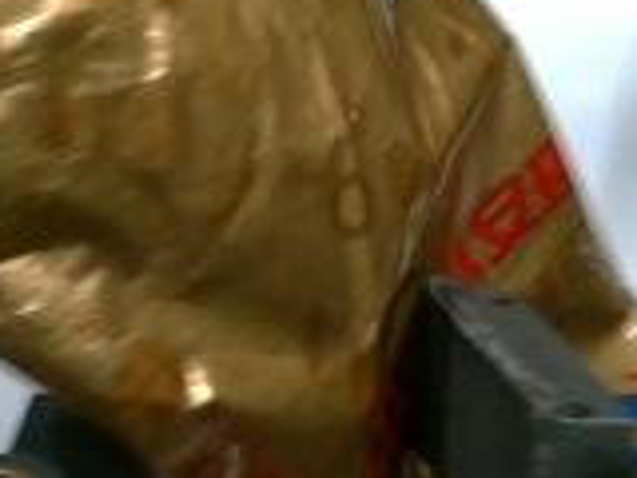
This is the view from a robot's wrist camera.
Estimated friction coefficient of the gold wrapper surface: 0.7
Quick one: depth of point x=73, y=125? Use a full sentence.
Judging by eye, point x=73, y=125 is 64 millimetres from the camera.
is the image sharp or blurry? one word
Blurry
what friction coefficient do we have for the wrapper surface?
The estimated friction coefficient is 0.7.
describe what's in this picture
A blurry close-up of a crinkled gold foil bag with red markings, with dark gripper parts at the bottom edge and a pale background.
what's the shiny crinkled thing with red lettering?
a gold foil bag or wrapper
